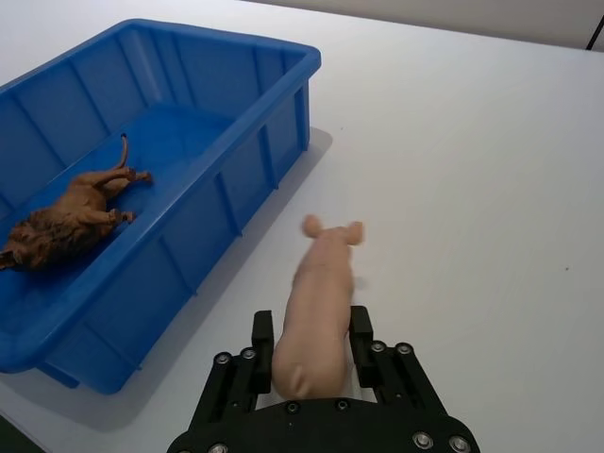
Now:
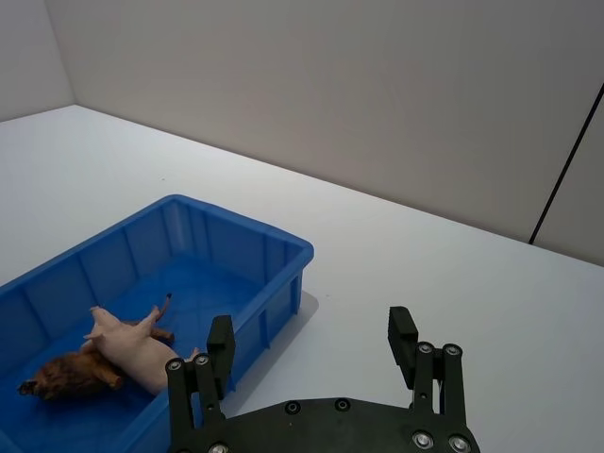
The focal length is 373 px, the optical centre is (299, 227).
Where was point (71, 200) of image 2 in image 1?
[18, 65]
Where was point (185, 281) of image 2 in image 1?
[166, 132]
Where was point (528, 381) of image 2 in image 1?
[599, 194]
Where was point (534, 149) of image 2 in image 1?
out of view
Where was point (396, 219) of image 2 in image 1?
[418, 42]
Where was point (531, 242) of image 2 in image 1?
[590, 47]
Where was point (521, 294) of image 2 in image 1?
[583, 105]
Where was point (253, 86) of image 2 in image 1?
out of view
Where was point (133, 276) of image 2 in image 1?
[101, 130]
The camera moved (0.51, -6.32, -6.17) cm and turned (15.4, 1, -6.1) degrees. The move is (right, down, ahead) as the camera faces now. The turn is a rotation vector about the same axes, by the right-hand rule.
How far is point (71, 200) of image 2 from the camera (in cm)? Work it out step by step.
Match in image 1: (18, 65)
Lens distortion: small
Corrected for the turn = (18, 65) rotated by (-15.4, -1, 6.1) degrees = (44, 146)
Parallax in y = 146 - 200 = -54 px
Pixels from centre = 146 - 227 = -81 px
Depth = (focal length * move down - pixels from centre * move ahead) / parallax = (373 * (-6.32) - (-81) * (-6.17)) / (-54) = (-2357.36 - 499.77) / (-54) = -2857.13 / (-54) = 52.9 cm
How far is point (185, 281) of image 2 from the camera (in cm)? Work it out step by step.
Match in image 1: (166, 132)
Lens distortion: small
Corrected for the turn = (166, 132) rotated by (-15.4, -1, 6.1) degrees = (169, 220)
Parallax in y = 220 - 281 = -61 px
Pixels from centre = 220 - 227 = -7 px
Depth = (focal length * move down - pixels from centre * move ahead) / parallax = (373 * (-6.32) - (-7) * (-6.17)) / (-61) = (-2357.36 - 43.19) / (-61) = -2400.55 / (-61) = 39.4 cm
